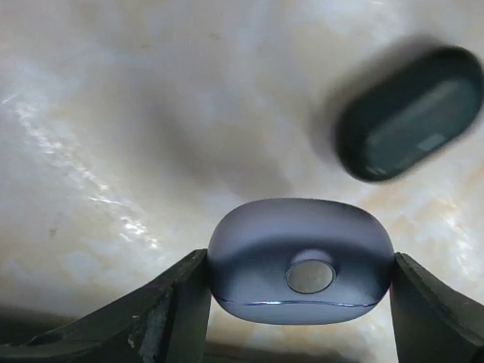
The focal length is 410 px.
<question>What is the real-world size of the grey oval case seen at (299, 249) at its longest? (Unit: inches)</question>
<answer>2.2 inches</answer>
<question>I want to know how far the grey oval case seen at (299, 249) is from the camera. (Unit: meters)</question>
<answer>0.116 meters</answer>
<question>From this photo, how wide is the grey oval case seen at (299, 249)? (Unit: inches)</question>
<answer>1.6 inches</answer>
